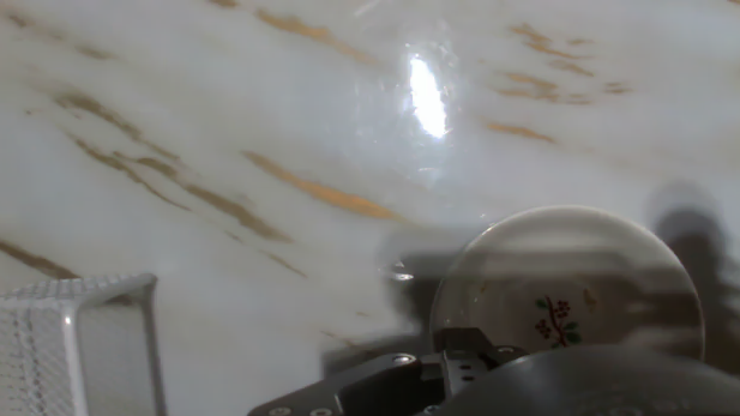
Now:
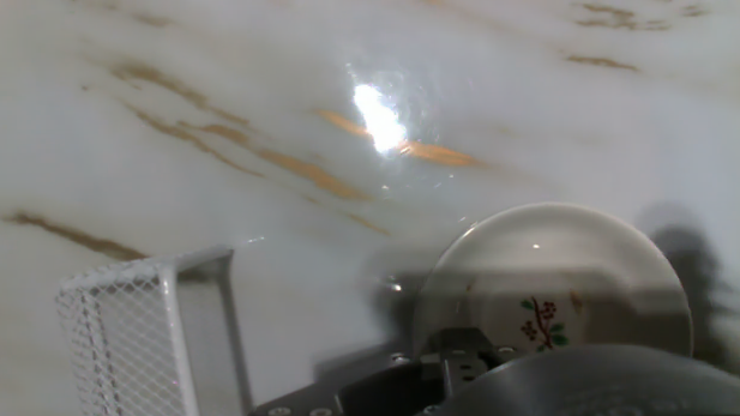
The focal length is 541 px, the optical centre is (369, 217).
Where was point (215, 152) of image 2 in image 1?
[146, 184]
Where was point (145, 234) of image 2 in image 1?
[76, 255]
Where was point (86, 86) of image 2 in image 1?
[29, 111]
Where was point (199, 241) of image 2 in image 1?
[126, 266]
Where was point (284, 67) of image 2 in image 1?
[217, 109]
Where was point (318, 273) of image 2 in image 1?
[236, 306]
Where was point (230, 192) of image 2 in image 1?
[158, 222]
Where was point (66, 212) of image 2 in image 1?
[4, 228]
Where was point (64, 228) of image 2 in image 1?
[1, 243]
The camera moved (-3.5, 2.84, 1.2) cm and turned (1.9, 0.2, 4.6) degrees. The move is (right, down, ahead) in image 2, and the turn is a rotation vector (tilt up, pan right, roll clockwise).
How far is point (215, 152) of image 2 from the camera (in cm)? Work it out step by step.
Match in image 1: (146, 184)
Lens distortion: small
With the camera's turn undone = (146, 184) rotated by (-1.9, -0.2, -4.6) degrees = (143, 220)
Disparity in x = 143 − 215 = -72 px
Pixels from centre = 143 − 369 = -226 px
Depth = (focal length × move right − pixels from centre × move ahead) / disparity = (541 × (-3.5) − (-226) × 1.2) / (-72) = (-1893.5 − (-271.2)) / (-72) = -1622.3 / (-72) = 22.5 cm
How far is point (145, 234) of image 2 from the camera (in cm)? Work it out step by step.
Match in image 1: (76, 255)
Lens distortion: small
With the camera's turn undone = (76, 255) rotated by (-1.9, -0.2, -4.6) degrees = (77, 297)
Disparity in x = 77 − 145 = -68 px
Pixels from centre = 77 − 369 = -292 px
Depth = (focal length × move right − pixels from centre × move ahead) / disparity = (541 × (-3.5) − (-292) × 1.2) / (-68) = (-1893.5 − (-350.4)) / (-68) = -1543.1 / (-68) = 22.7 cm
